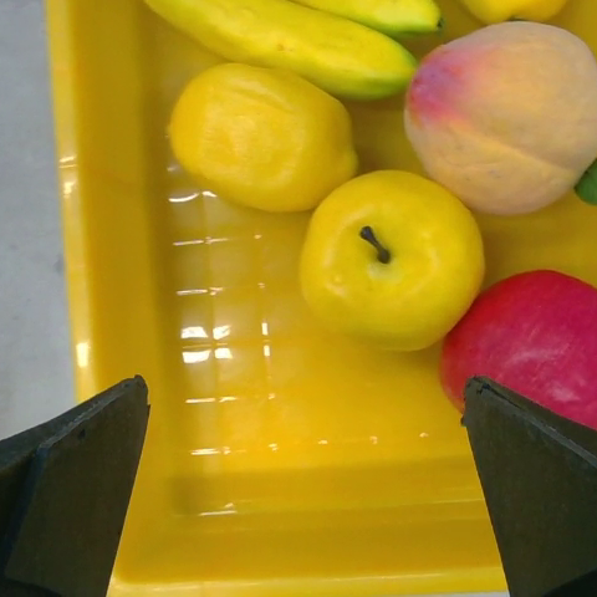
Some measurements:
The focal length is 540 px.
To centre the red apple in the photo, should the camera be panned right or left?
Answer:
Right
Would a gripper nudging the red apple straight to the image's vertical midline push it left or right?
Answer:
Left
